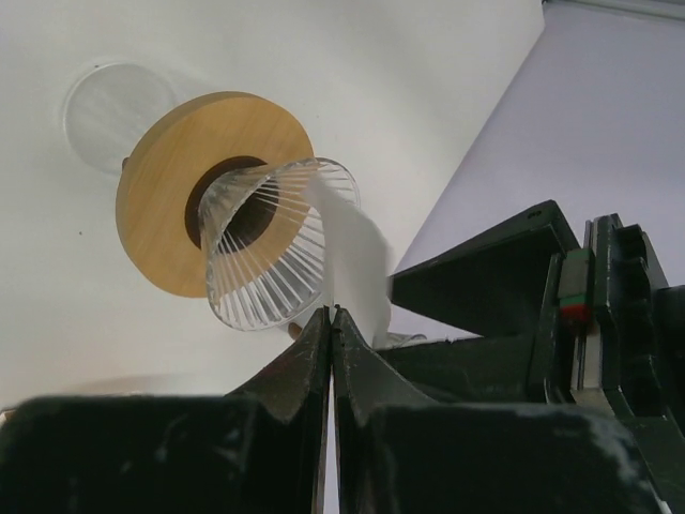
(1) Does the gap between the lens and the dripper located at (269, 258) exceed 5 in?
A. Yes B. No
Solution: A. Yes
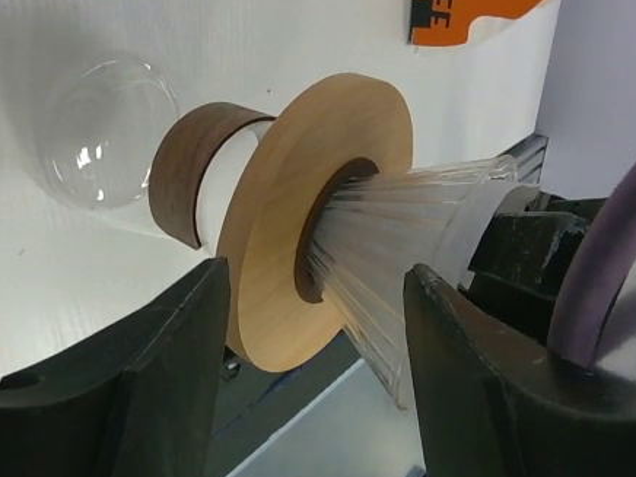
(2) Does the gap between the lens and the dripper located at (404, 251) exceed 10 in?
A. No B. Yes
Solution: A. No
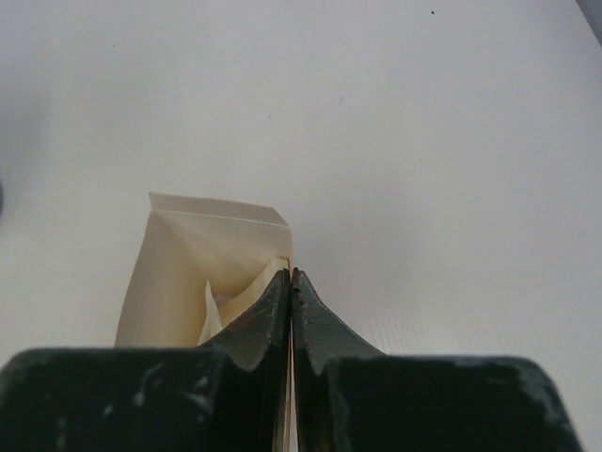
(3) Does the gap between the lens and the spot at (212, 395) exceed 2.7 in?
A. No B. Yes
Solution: A. No
